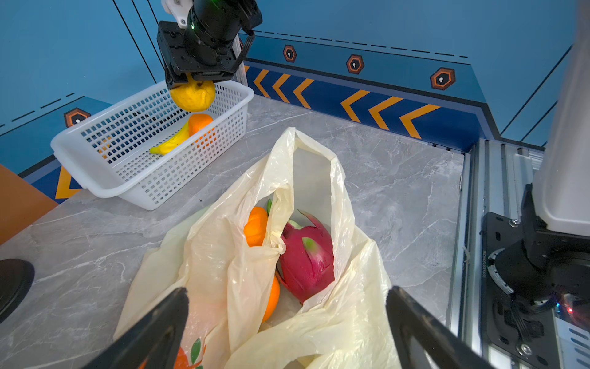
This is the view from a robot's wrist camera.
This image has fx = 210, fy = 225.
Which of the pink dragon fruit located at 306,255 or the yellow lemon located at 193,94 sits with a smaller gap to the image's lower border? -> the pink dragon fruit
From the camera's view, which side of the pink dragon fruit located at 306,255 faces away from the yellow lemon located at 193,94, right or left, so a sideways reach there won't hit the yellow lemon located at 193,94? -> right
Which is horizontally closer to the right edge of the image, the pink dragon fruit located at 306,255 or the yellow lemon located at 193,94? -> the pink dragon fruit
